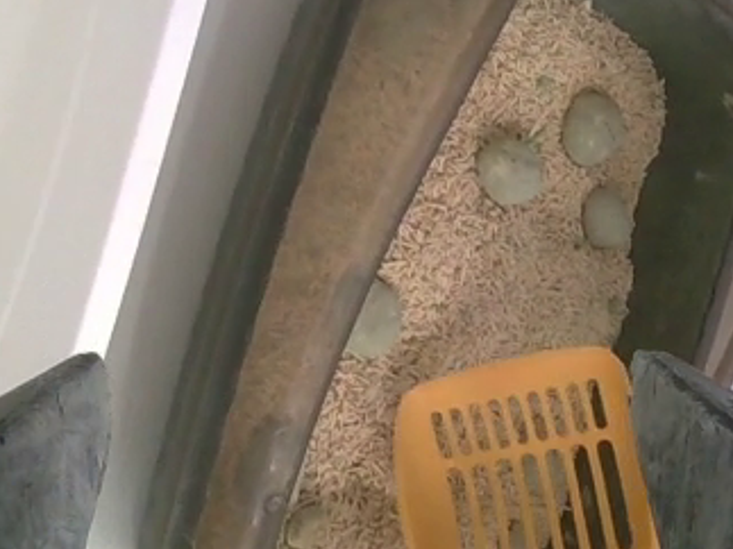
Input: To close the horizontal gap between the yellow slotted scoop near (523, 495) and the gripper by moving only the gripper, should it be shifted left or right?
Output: Right.
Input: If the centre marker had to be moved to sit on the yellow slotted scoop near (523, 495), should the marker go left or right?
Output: Right.
